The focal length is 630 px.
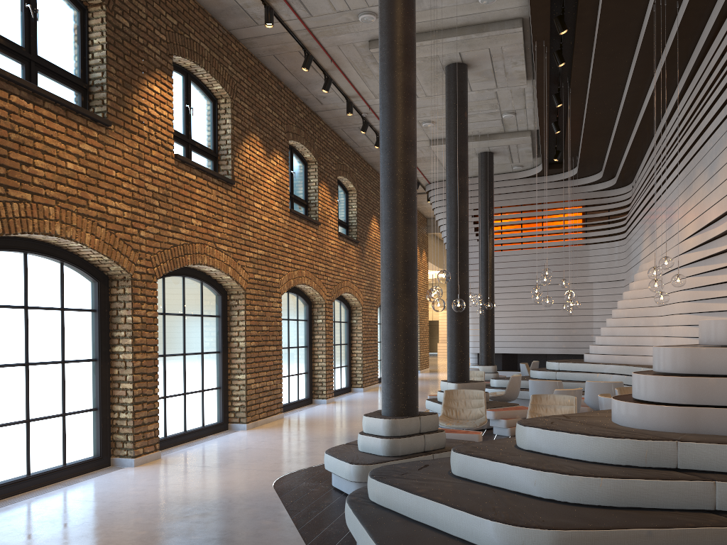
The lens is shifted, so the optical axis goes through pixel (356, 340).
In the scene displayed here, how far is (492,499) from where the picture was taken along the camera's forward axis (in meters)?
3.70

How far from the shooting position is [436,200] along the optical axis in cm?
1918

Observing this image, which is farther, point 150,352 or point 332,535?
point 150,352

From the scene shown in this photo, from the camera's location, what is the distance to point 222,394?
9.94 meters

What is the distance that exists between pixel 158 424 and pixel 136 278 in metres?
1.82

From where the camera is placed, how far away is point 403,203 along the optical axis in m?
6.17

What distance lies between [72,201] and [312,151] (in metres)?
7.29

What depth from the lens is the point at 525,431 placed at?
13.9ft

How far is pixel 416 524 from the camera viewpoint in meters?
3.82

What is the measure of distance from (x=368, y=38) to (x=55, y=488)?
7.81 m

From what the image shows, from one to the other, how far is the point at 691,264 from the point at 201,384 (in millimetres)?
7438

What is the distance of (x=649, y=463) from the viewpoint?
144 inches

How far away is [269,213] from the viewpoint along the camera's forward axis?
35.8 feet

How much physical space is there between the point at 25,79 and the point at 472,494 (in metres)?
5.76

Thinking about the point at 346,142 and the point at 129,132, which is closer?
the point at 129,132

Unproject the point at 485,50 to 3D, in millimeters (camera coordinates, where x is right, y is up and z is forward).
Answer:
(2041, 4591, 9900)

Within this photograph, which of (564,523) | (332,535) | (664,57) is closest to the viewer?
(564,523)

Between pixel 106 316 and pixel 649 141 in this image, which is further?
pixel 649 141

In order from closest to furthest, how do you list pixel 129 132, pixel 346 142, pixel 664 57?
1. pixel 129 132
2. pixel 664 57
3. pixel 346 142

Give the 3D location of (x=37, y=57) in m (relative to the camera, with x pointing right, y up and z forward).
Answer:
(-3.19, 2.83, 6.28)

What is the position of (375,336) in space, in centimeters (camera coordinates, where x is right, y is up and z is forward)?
(55, 12, 1763)

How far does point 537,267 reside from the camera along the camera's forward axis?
17946mm

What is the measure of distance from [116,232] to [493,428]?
6.31 metres
